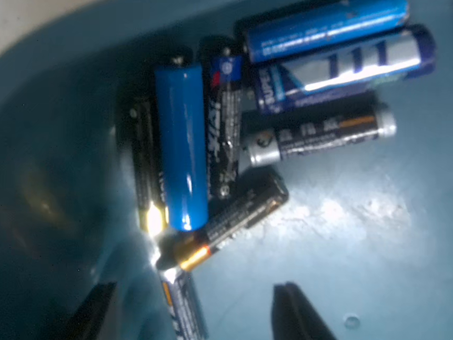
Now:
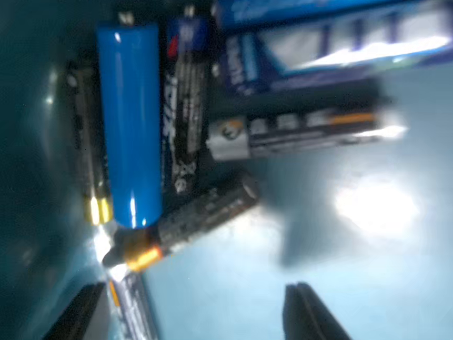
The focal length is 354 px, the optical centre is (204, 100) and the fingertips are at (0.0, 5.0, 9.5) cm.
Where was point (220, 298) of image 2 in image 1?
[258, 289]
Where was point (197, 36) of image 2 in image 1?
[234, 69]
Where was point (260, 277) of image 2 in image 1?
[291, 265]
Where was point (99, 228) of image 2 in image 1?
[154, 236]
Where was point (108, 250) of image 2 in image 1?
[161, 254]
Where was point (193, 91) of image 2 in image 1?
[232, 113]
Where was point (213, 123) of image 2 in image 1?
[249, 137]
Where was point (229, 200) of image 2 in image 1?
[264, 197]
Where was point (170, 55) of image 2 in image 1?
[213, 86]
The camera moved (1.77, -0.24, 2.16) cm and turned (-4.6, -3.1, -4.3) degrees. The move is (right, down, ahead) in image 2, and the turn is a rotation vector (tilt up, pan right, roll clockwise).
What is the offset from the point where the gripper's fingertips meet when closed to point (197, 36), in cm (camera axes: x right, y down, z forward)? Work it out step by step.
In image 1: (234, 69)
Lens distortion: small
Corrected for the turn = (234, 69) rotated by (4.6, 3.1, 4.3) degrees = (257, 43)
Parallax in x = 257 - 197 = 60 px
Pixels from centre = 257 - 204 = 53 px
Depth = (focal length × move right - pixels from centre × move ahead) / parallax = (354 × 1.77 - 53 × 2.16) / 60 = (626.58 - 114.48) / 60 = 512.1 / 60 = 8.5 cm
Right of the camera = (x - centre x) × depth / focal length = (197 - 204) × 8.5 / 354 = -0.2 cm
Down from the camera = (y - centre y) × depth / focal length = (36 - 100) × 8.5 / 354 = -1.5 cm
From the fingertips = (right, down, depth) - fingertips = (-0.2, -1.5, 8.5) - (0.0, 5.0, 9.5) = (-0.2, -6.5, -1.0) cm
Between the fingers? no
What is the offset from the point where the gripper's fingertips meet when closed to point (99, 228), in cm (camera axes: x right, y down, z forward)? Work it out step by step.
In image 1: (154, 236)
Lens distortion: small
Corrected for the turn = (154, 236) rotated by (4.6, 3.1, 4.3) degrees = (166, 200)
Parallax in x = 166 - 99 = 67 px
Pixels from centre = 166 - 204 = -38 px
Depth = (focal length × move right - pixels from centre × move ahead) / parallax = (354 × 1.77 - (-38) × 2.16) / 67 = (626.58 - (-82.08)) / 67 = 708.66 / 67 = 10.6 cm
Right of the camera ≈ -3.1 cm
Down from the camera ≈ 3.6 cm
From the fingertips = (right, down, depth) - fingertips = (-3.1, 3.6, 10.6) - (0.0, 5.0, 9.5) = (-3.1, -1.4, 1.1) cm
Between the fingers? no
